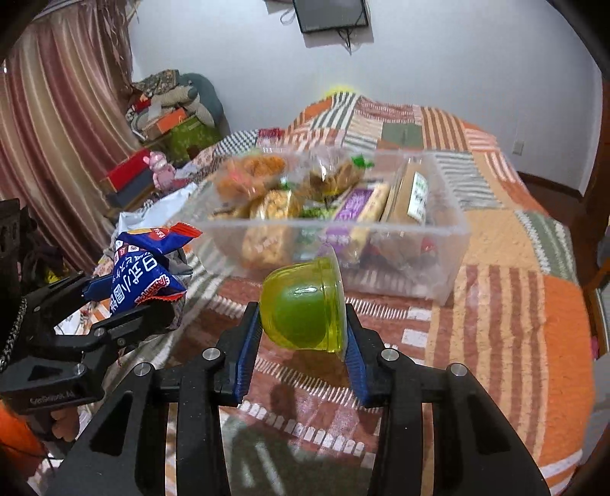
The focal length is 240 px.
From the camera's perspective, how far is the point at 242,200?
0.216 m

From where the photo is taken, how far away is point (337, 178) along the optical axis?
0.219 m

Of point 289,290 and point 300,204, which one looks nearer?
point 289,290

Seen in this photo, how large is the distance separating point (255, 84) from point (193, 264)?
5.130ft

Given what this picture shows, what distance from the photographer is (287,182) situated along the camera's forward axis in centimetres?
22.8

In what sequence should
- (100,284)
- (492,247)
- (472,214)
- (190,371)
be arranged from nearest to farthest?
(190,371)
(100,284)
(492,247)
(472,214)

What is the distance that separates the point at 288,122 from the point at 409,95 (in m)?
0.848

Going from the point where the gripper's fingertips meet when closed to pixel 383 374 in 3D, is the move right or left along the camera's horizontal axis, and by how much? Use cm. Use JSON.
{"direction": "right", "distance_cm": 2.8}

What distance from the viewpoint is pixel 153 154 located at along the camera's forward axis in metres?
0.891

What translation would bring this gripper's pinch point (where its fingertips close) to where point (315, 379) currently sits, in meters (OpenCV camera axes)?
(0.011, 0.050, 0.017)

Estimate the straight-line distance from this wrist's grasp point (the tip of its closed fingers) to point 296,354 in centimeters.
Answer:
5.2

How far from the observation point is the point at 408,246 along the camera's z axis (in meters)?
0.142

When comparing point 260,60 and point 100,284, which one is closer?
point 100,284

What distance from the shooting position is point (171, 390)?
2.39 inches

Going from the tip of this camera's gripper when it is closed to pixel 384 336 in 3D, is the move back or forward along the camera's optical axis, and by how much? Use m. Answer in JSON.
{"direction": "forward", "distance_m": 0.033}

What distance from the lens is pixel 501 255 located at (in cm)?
16.8

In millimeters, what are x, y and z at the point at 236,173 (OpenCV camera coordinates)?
(-60, -77, 216)

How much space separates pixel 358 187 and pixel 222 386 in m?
0.218

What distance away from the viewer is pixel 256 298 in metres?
0.212

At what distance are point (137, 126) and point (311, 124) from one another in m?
1.592

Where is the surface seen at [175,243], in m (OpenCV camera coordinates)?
(-0.076, -0.006, 0.132)

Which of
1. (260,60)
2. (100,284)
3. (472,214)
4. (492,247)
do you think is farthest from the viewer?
(260,60)

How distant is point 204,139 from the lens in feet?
4.801

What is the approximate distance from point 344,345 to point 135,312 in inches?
4.33

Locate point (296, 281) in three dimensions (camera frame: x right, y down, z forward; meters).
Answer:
(-0.001, 0.012, 0.100)

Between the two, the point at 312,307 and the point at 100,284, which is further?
the point at 100,284
